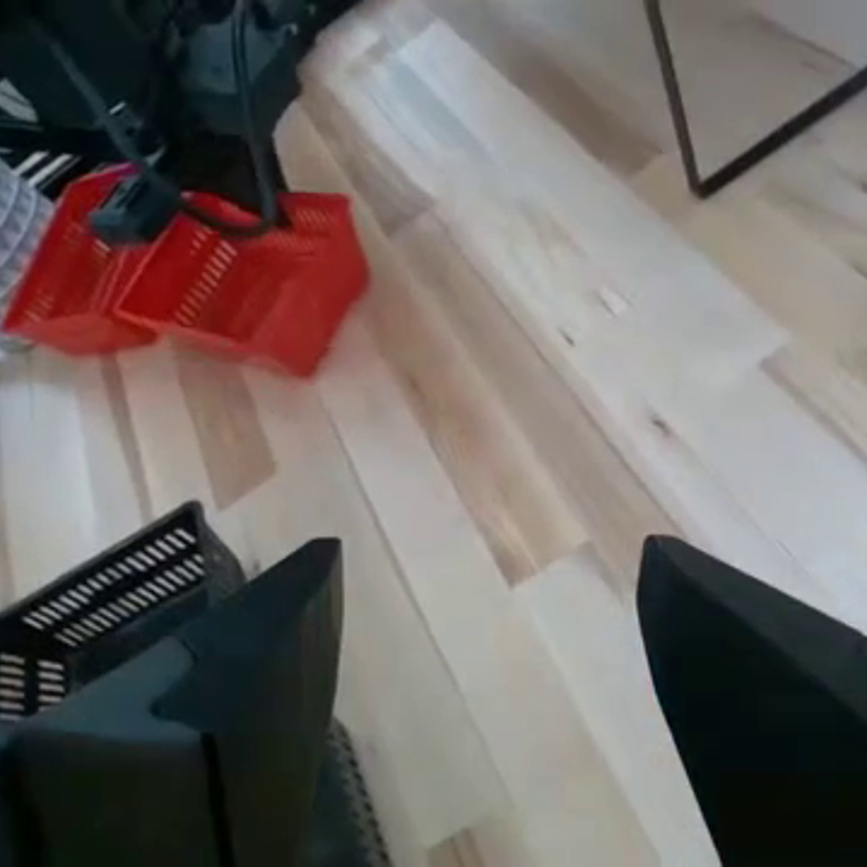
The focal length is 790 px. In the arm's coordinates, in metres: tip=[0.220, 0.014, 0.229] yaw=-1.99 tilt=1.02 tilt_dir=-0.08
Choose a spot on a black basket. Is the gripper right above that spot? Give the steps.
Black basket: at (114, 605)
Where the gripper would land: (753, 803)
Offset right in the image ≈ -0.318 m
Offset up in the image ≈ 0.119 m
Image right, in the arm's axes = (cos(yaw), sin(yaw)) = (cos(-1.99), sin(-1.99)) = (-0.407, -0.913)
Image up, in the arm's axes = (-sin(yaw), cos(yaw)) = (0.913, -0.407)
Move = offset right × image right + offset up × image up = -0.318 × (-0.407, -0.913) + 0.119 × (0.913, -0.407) = (0.238, 0.242) m
New position = tip + move = (0.220, 0.014) + (0.238, 0.242) = (0.458, 0.256) m
Distance to move = √(0.238² + 0.242²) = 0.339 m
Lined up (within 0.02 m)? 0.339 ≥ 0.02, so no
